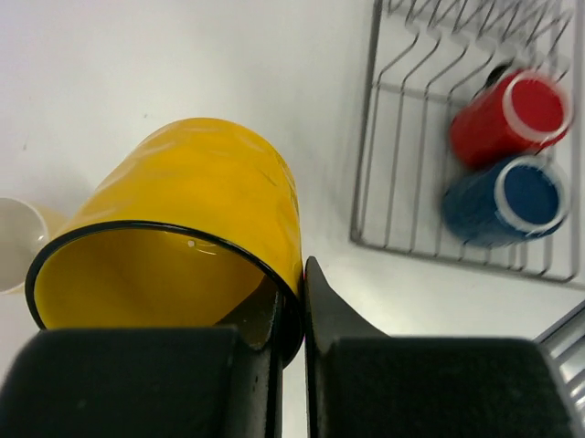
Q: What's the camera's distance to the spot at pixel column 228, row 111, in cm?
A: 42.0
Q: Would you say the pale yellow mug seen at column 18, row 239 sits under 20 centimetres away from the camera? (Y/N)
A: N
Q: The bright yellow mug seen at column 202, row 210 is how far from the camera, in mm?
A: 99
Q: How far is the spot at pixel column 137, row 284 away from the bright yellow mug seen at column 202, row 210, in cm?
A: 7.2
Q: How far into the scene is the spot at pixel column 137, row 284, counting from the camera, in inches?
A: 5.9
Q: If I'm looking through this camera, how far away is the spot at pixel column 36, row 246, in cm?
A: 37.0
